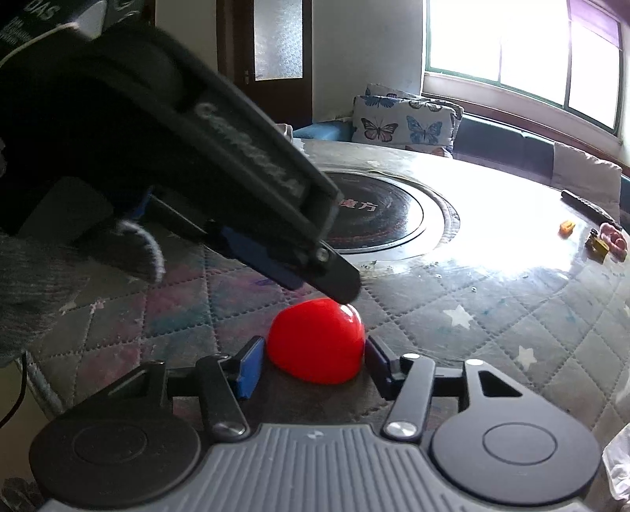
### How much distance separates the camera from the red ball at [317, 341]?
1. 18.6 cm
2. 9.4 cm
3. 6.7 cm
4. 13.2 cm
4. 13.2 cm

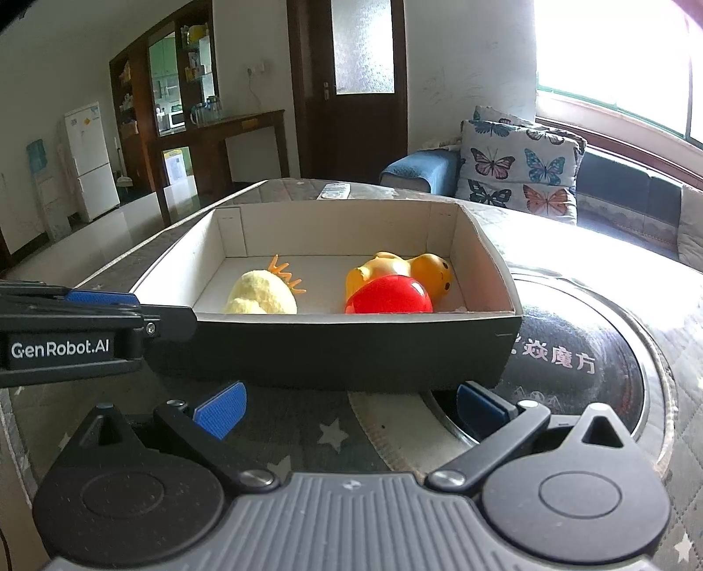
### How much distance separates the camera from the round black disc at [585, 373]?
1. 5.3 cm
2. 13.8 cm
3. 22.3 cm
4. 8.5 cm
3. 22.3 cm

